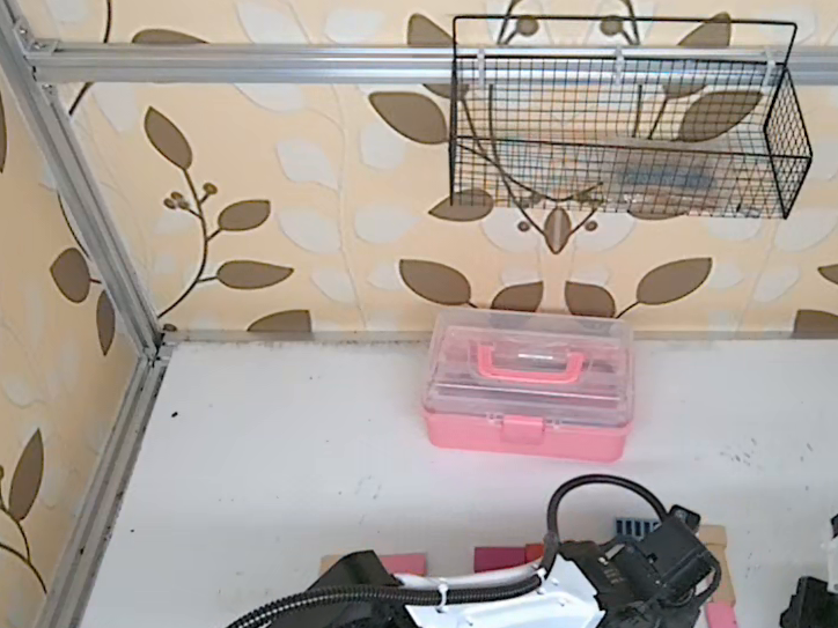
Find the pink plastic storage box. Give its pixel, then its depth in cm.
(533, 385), 101.4 cm
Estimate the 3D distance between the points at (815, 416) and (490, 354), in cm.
45.5
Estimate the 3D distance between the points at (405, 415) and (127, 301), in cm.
45.3
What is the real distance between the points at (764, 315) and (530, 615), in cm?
79.9
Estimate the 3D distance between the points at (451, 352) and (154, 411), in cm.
41.5
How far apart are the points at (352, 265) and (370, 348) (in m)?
0.124
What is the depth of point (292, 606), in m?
0.466
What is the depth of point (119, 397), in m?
1.222
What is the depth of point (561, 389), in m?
1.017
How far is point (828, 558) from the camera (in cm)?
85.6
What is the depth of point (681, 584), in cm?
72.2
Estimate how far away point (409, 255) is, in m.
1.165
